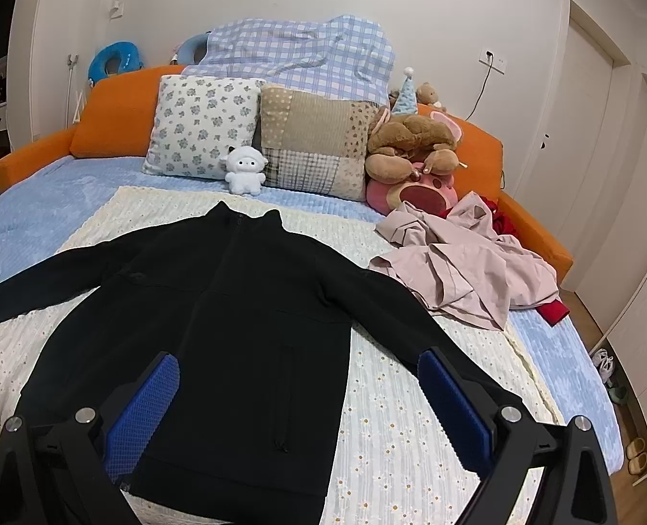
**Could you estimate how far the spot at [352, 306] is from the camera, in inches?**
21.9 inches

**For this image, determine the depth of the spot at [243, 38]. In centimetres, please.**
102.4 centimetres

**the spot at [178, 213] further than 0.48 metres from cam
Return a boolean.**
true

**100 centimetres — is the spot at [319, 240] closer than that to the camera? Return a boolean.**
true

